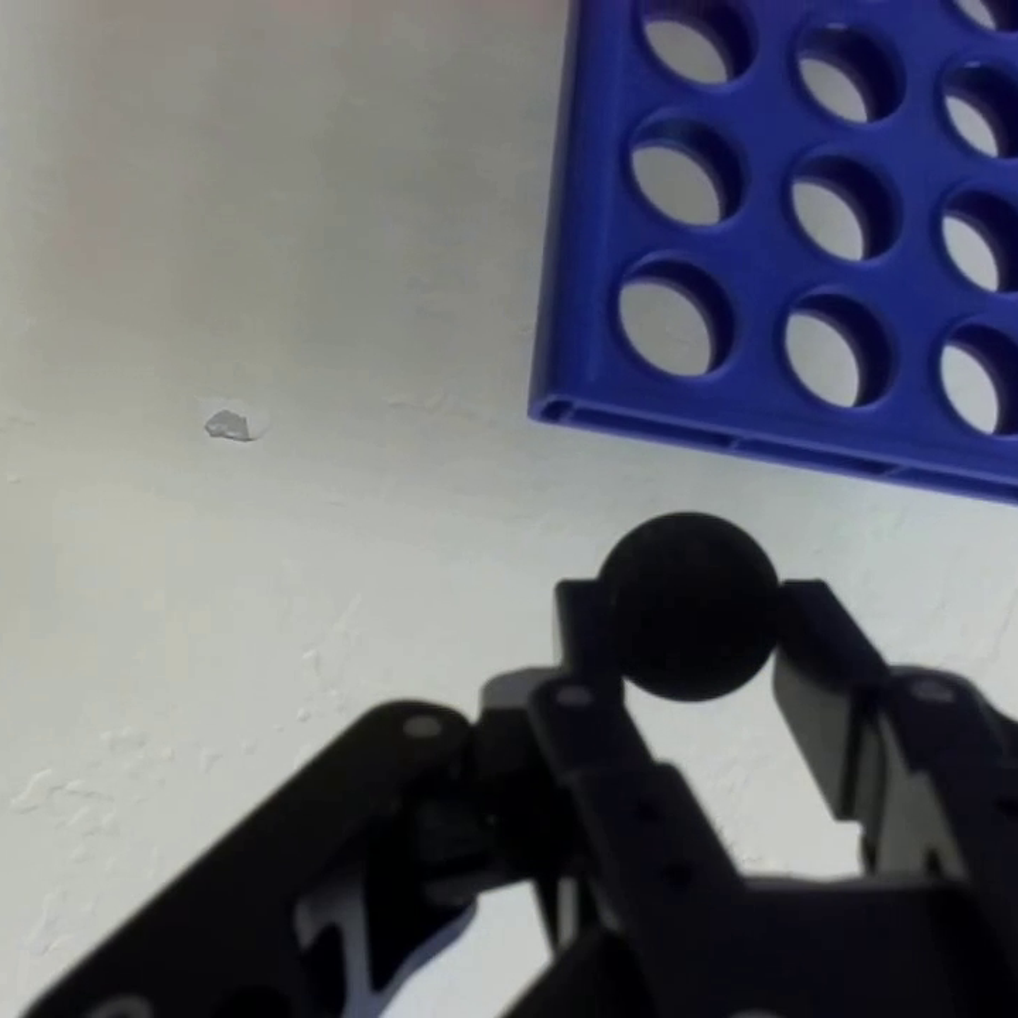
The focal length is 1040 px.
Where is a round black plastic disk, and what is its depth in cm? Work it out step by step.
Position in the image: (687, 608)
Endpoints: (675, 513), (712, 699)
Span in the image = √((712 − 675)² + (699 − 513)²) = 190 px
Actual span ≈ 3.1 cm
Distance = focal length × actual span ÷ span in the image = 1040 × 3.1 ÷ 190 = 17.0 cm
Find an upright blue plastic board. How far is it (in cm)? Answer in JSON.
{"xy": [919, 293], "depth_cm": 20.5}
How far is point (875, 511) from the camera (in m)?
0.354
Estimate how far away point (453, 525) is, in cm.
30.7
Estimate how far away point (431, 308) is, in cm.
31.4
